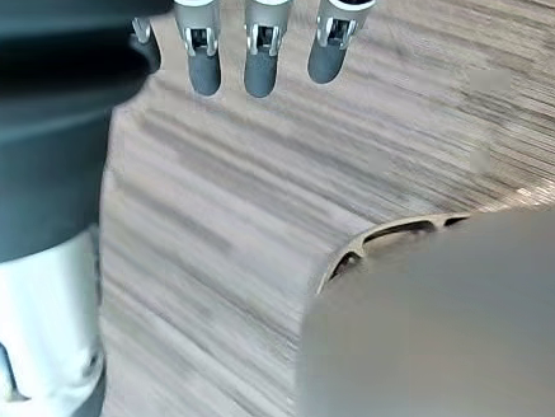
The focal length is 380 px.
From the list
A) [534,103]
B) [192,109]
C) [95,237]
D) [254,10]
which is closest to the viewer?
[95,237]

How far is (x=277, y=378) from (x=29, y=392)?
0.57m

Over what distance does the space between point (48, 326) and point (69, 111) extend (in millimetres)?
55

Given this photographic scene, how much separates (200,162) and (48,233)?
1.992ft

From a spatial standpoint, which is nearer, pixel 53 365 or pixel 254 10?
pixel 53 365

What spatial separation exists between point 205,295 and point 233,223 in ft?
0.44

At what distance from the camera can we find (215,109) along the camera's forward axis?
0.66m

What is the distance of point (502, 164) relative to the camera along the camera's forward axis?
0.54 metres

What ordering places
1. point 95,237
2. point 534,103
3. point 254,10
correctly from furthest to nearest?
point 534,103
point 254,10
point 95,237

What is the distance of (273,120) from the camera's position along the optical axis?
0.63m

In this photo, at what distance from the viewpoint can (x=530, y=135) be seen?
52.6cm

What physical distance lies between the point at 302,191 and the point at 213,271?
8.07 inches

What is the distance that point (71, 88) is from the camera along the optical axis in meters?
0.06

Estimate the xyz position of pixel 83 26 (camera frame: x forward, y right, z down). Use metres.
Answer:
(0.054, -0.029, -0.028)

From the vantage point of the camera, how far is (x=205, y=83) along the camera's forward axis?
6.53 inches

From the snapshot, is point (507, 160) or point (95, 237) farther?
point (507, 160)

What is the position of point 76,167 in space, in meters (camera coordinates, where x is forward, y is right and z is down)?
(0.071, -0.039, -0.008)

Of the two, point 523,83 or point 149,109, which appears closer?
point 523,83

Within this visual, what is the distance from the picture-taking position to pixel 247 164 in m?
0.65

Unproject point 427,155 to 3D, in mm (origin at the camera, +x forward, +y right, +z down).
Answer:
(560, 208, -75)

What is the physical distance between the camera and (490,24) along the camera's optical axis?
20.94 inches

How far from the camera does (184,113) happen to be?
67.7cm

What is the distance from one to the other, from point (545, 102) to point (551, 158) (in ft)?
0.24
